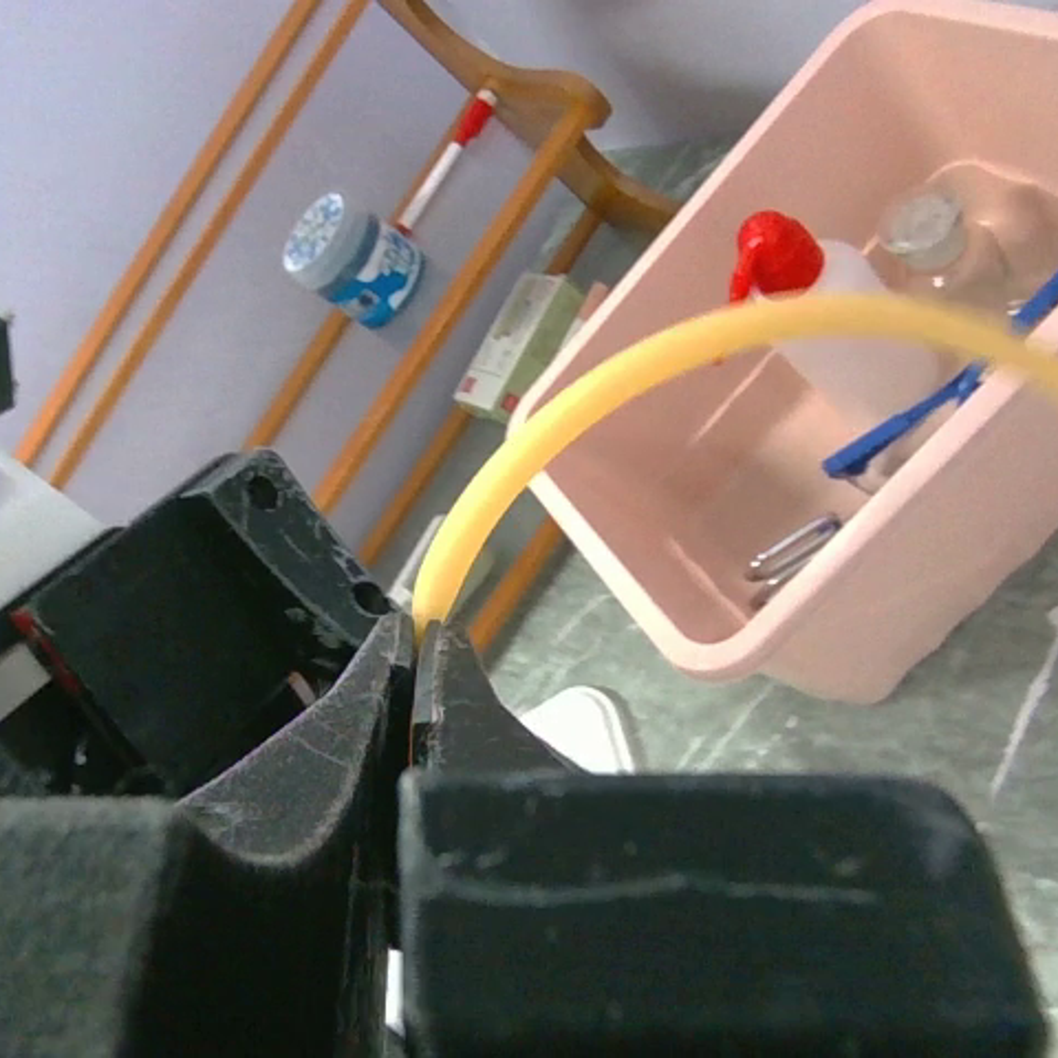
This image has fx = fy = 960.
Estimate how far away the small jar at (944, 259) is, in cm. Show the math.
Real size ≈ 4.4 cm
Edge pixels: (906, 279), (992, 236)
Apparent size = √((992 − 906)² + (279 − 236)²) = 96 px
Distance = focal length × real size ÷ apparent size = 960 × 4.4 ÷ 96 = 44.0 cm
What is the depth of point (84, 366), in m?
0.618
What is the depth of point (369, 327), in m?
0.645
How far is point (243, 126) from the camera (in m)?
0.611
